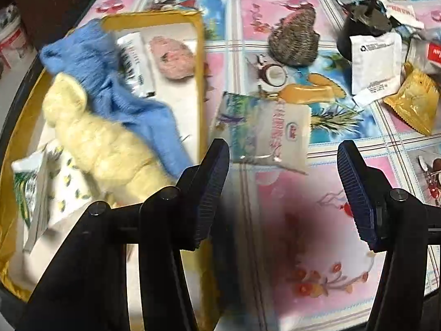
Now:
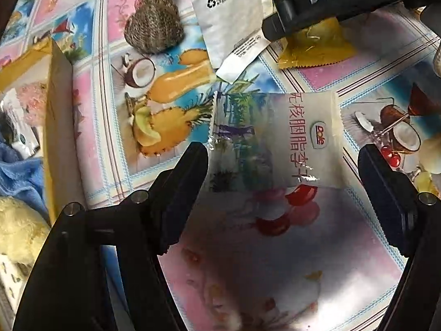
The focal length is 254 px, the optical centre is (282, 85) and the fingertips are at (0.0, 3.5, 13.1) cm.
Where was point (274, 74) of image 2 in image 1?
[374, 113]
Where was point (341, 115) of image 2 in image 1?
[410, 154]
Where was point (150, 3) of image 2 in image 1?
[304, 28]
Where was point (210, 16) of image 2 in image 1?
[359, 56]
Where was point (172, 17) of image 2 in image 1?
[316, 45]
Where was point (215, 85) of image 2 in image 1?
[333, 106]
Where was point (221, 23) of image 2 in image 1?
[365, 64]
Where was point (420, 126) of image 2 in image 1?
out of view
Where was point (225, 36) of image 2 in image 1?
[366, 74]
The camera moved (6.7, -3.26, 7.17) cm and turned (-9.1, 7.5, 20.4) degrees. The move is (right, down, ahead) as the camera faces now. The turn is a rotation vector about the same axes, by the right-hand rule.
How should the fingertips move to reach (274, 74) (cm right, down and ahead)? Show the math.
Same point in image 1: (374, 113)
Lens distortion: too large to triangulate
Estimated depth: about 19.5 cm
Right of the camera = (x - centre x) * depth / focal length = (274 - 282) * 19.5 / 254 = -0.6 cm
Down from the camera = (y - centre y) * depth / focal length = (74 - 85) * 19.5 / 254 = -0.8 cm
From the fingertips = (right, down, depth) - fingertips = (-0.6, -0.8, 19.5) - (0.0, 3.5, 13.1) = (-0.6, -4.3, 6.4) cm
Between the fingers? no
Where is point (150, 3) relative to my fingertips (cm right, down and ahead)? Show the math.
Same point in image 1: (304, 28)
Lens distortion: too large to triangulate
Estimated depth: about 17.7 cm
Right of the camera: about -10.6 cm
Down from the camera: about -6.6 cm
From the fingertips = (right, down, depth) - fingertips = (-10.6, -6.6, 17.7) - (0.0, 3.5, 13.1) = (-10.6, -10.1, 4.6) cm
Between the fingers? no
